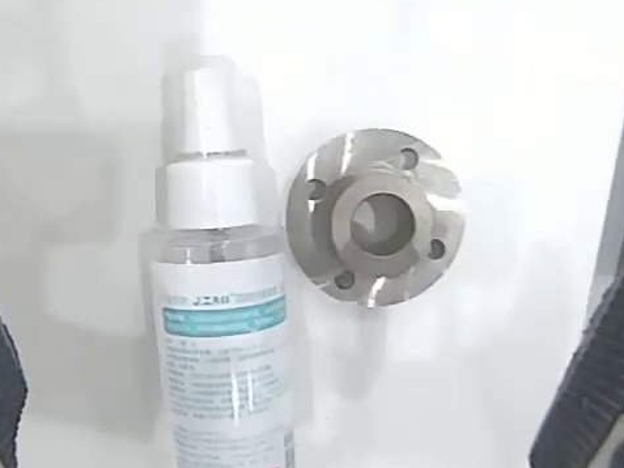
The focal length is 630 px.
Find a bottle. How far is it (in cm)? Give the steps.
Pixel: (217, 267)
Edges: (154, 314), (287, 306)
Apparent size = sqrt((287 - 154)^2 + (314 - 306)^2) = 133 px
Actual size ≈ 3.8 cm
Depth = focal length * actual size / apparent size = 630 * 3.8 / 133 = 18.0 cm
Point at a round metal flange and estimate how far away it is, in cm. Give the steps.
Pixel: (374, 213)
Edges: (375, 128), (375, 306)
Apparent size = 306 - 128 = 178 px
Actual size ≈ 5.6 cm
Depth = focal length * actual size / apparent size = 630 * 5.6 / 178 = 19.8 cm
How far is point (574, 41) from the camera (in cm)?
19.2
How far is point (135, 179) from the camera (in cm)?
20.2
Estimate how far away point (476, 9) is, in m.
0.191
